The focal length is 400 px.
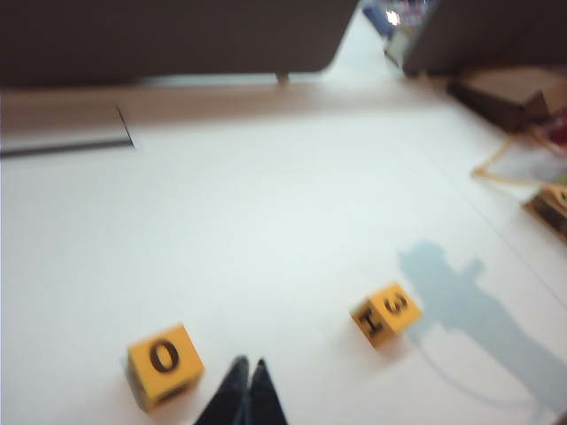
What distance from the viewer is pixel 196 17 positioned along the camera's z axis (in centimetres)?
60.6

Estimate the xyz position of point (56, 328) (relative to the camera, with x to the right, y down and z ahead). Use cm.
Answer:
(-22.8, 11.1, 39.3)

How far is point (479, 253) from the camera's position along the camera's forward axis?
0.647 meters

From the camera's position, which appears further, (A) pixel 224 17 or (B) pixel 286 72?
(B) pixel 286 72

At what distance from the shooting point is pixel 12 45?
52.1 cm

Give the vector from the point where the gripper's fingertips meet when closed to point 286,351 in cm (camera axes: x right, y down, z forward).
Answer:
(0.4, 11.5, 35.2)

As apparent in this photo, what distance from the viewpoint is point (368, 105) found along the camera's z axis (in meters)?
0.850

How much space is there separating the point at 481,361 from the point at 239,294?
1.046 feet

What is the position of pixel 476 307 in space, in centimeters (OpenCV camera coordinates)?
(26.1, 13.3, 57.0)

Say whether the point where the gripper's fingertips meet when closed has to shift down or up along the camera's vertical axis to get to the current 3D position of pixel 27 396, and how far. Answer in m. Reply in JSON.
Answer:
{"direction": "down", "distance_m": 0.121}

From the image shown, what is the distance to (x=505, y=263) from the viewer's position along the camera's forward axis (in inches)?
25.58

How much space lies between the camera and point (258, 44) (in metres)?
0.696

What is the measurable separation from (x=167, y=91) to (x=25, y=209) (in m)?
0.311

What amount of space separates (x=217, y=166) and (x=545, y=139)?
82.9cm

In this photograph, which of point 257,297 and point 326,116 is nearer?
point 257,297

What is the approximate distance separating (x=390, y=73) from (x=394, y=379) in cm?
74.5

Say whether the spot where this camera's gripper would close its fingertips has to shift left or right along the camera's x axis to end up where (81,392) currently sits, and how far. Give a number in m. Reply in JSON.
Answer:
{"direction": "left", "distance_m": 0.180}

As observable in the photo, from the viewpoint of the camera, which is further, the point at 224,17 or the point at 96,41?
the point at 224,17

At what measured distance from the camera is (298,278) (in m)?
0.513

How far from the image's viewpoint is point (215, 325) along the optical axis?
441 mm

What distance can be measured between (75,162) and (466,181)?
66.0cm

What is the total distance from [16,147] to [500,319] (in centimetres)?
68.9

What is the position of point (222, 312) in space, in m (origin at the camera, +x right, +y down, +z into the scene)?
(-0.077, 0.111, 0.454)

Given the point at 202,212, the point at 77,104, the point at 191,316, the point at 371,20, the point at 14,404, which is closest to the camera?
the point at 14,404

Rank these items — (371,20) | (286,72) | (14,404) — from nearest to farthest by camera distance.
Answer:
(14,404)
(286,72)
(371,20)

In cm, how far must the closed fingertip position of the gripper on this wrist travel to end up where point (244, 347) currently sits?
35.9

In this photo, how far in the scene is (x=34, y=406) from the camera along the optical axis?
34.6 cm
